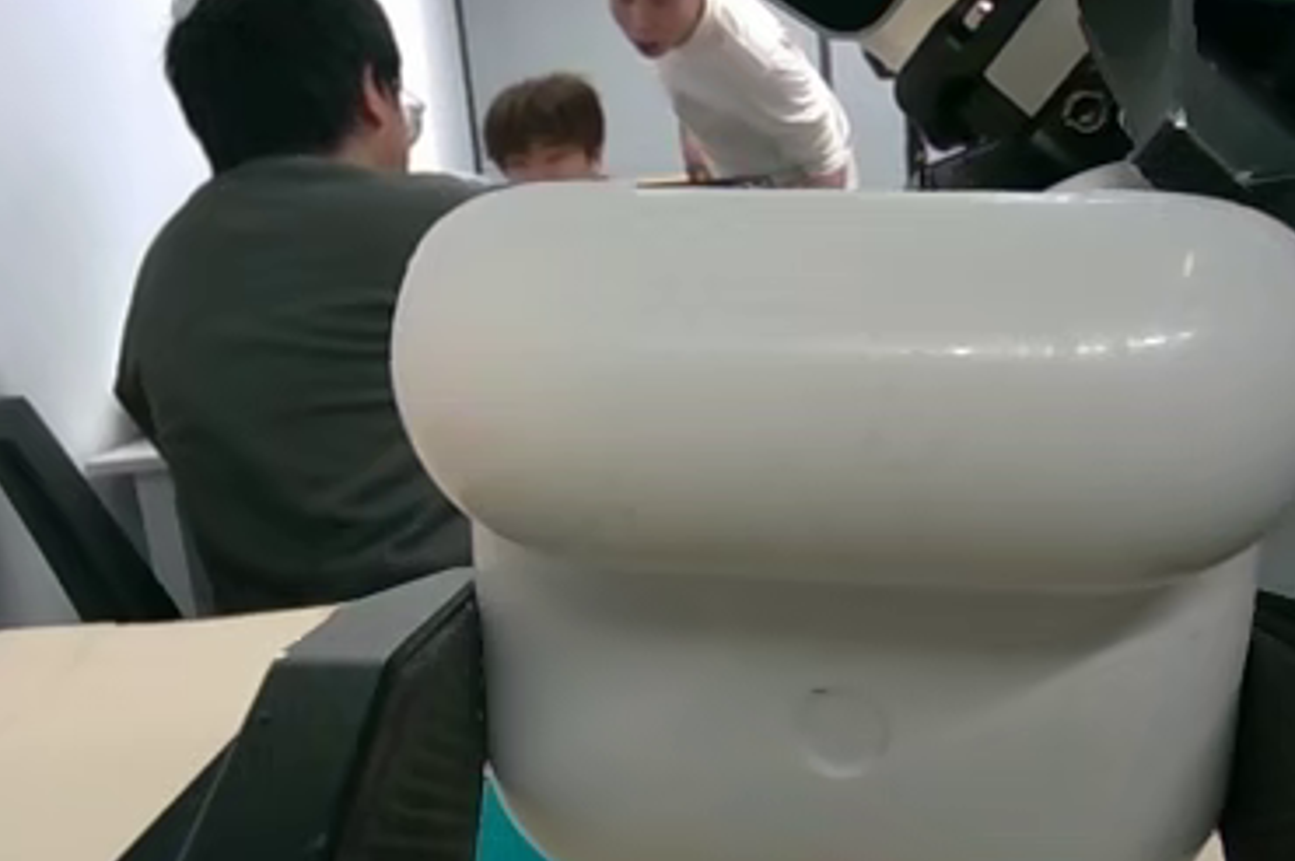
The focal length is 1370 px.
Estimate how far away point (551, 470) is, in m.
0.08
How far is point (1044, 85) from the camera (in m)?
0.17
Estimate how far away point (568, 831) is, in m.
0.09
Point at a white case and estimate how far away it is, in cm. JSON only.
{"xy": [862, 575], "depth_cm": 8.0}
